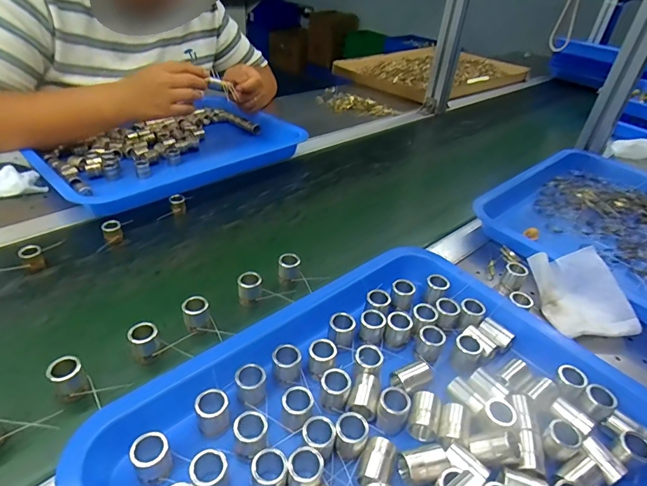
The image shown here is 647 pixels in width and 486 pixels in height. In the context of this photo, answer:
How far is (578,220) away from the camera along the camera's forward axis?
603 mm

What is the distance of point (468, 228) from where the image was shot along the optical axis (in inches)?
22.63

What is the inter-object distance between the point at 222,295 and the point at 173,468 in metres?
0.182

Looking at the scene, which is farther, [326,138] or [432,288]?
[326,138]

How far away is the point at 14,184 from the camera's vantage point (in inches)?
22.10

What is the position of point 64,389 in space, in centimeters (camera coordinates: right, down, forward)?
(-20.3, 11.4, 32.7)

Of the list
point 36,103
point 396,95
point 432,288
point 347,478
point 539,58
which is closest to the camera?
point 347,478

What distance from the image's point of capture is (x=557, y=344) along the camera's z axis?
1.245 ft

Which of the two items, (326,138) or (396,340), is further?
(326,138)

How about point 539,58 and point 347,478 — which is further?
point 539,58

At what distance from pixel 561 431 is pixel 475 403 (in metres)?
0.061

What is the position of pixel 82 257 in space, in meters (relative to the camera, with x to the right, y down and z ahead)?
(-0.274, 0.016, 0.475)

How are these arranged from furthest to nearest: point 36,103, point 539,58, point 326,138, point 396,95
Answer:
point 539,58 > point 396,95 > point 326,138 > point 36,103

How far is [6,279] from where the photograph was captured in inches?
17.15

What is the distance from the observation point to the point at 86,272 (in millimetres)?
457

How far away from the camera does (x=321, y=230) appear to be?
555mm

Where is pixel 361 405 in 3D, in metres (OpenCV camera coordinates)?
(0.029, 0.124, 0.317)

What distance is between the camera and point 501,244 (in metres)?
0.540

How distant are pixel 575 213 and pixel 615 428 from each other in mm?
363

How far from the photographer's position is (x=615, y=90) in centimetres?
71.1

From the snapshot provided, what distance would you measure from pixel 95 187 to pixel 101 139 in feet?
0.486

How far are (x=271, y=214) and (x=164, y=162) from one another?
0.685ft

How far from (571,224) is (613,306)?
18.6 centimetres
